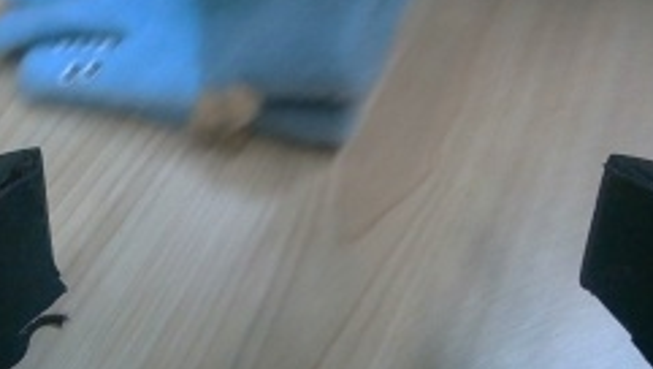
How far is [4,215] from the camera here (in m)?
0.071

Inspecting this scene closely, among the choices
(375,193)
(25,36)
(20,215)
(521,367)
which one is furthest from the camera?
(25,36)

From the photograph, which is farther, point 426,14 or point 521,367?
point 426,14

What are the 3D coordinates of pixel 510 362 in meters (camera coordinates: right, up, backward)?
(0.040, -0.039, -0.135)

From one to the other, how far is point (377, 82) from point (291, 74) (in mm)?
36

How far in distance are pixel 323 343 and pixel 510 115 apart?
0.087 metres

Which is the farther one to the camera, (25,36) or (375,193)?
(25,36)

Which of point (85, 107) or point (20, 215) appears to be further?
point (85, 107)

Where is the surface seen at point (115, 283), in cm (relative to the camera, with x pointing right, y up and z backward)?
(-5.2, -2.4, -14.1)

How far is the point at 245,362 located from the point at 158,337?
2.1cm

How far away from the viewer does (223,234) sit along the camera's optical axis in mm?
150

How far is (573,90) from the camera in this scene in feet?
0.595

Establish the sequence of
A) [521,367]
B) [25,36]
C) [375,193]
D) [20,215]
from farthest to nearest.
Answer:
[25,36]
[375,193]
[521,367]
[20,215]

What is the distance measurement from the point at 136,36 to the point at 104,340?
0.091 metres

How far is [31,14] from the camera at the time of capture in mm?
182

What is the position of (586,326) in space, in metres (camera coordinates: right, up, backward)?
(0.058, -0.032, -0.141)

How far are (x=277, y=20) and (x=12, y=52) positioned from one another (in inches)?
3.70

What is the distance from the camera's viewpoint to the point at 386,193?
0.521 ft

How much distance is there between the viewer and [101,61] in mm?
171

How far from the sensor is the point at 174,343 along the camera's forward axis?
0.134m

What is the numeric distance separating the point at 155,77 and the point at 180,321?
7.1 cm

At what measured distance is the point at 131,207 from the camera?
0.153 m

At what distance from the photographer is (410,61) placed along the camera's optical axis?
0.612 ft
